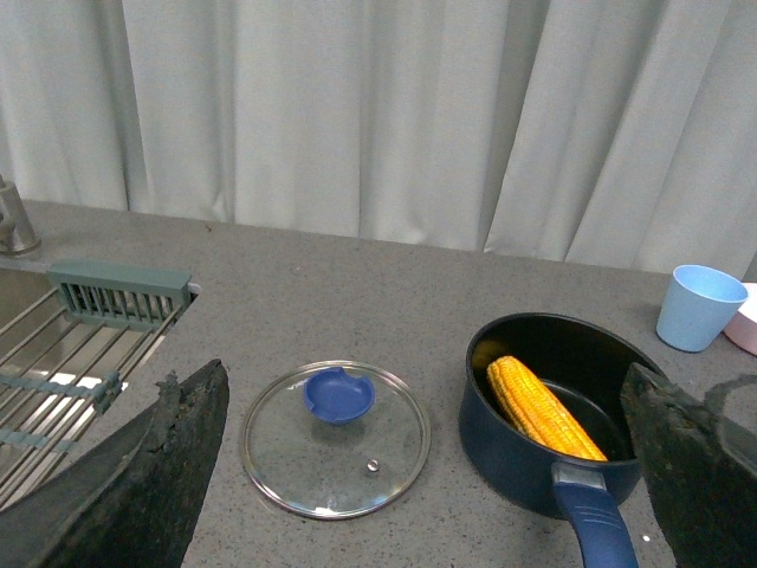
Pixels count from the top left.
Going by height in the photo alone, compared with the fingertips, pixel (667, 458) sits lower.
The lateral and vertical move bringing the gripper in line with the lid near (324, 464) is 2.1 inches left and 10.1 inches down.
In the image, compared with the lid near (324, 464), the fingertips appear higher.
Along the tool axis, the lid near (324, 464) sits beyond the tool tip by 7.5 inches.
